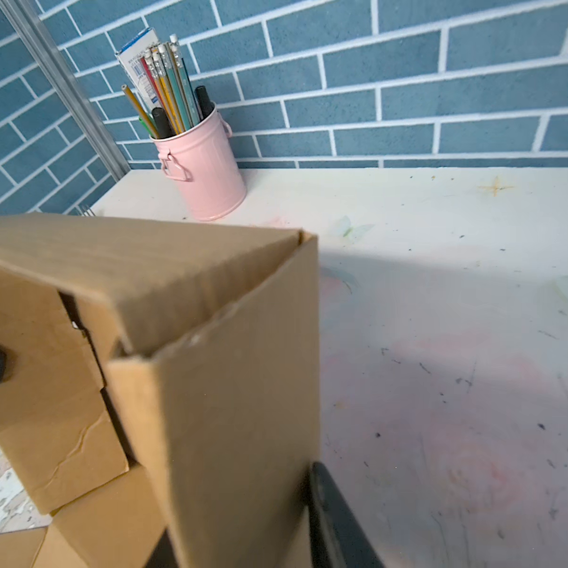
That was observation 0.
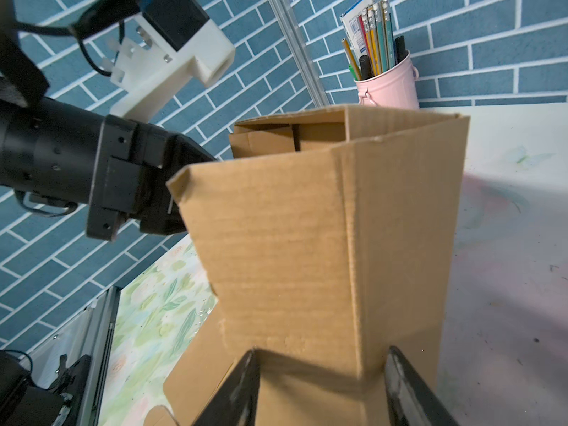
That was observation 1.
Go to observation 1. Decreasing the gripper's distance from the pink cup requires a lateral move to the right.
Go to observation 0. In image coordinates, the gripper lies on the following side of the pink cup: right.
